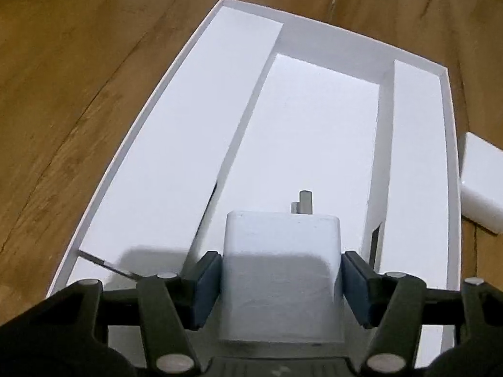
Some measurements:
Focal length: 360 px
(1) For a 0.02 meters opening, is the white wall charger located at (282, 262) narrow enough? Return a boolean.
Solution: False
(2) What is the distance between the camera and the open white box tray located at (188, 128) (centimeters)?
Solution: ~15.8 centimeters
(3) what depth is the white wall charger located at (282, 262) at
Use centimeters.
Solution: ~13.8 centimeters
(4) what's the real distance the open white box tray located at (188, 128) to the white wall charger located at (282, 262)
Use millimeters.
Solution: ~73 millimeters
